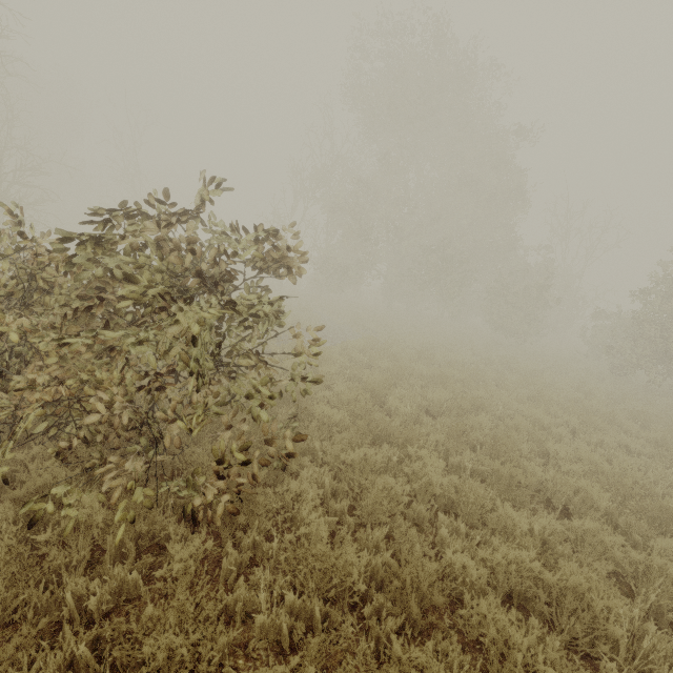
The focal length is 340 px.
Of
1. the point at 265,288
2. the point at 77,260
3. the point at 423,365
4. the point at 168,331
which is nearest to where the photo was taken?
the point at 168,331

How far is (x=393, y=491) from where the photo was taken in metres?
4.26

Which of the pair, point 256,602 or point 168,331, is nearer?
point 168,331

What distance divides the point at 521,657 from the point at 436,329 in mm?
18866

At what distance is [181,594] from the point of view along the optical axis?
2.61 m

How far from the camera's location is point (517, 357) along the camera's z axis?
1745cm

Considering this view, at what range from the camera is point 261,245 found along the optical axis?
4.42 metres

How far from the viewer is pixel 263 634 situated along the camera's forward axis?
2883mm

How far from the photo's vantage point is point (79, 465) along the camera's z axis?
12.5 feet

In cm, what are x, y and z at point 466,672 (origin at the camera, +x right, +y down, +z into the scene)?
(110, 284, 285)

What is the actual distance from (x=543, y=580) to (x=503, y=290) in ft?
62.1

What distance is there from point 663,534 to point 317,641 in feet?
19.4

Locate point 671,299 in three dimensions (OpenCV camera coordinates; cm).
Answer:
(1476, -164, 1483)

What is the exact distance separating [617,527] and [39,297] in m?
8.49

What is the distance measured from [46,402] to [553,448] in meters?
8.26

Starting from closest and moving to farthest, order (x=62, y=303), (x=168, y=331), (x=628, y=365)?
(x=168, y=331) → (x=62, y=303) → (x=628, y=365)

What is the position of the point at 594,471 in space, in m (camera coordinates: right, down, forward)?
(4.96, 2.59, 6.46)

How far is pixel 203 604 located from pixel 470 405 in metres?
6.78

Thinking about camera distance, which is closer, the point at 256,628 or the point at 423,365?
the point at 256,628

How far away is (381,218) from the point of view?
23344 millimetres

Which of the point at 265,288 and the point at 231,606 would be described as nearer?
the point at 231,606

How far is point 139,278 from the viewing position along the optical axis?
3336mm

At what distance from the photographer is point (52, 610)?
2727 millimetres
